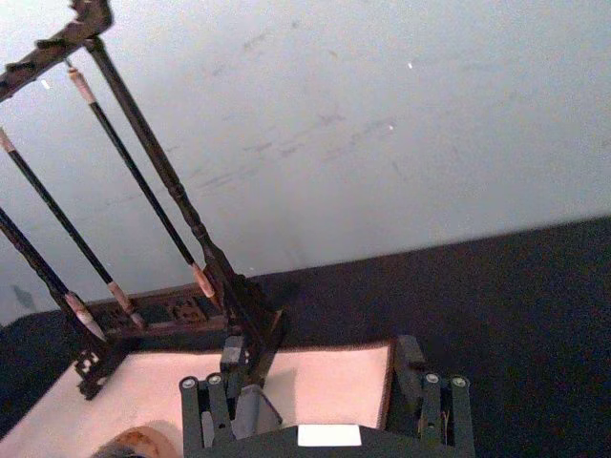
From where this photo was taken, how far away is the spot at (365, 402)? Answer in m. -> 0.31 m.
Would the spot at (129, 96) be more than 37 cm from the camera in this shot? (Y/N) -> N.
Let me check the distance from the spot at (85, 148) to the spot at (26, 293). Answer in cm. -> 50 cm.
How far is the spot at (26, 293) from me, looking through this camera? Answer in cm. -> 84 cm.
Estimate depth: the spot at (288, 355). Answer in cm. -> 39 cm.
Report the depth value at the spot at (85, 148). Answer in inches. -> 22 in.
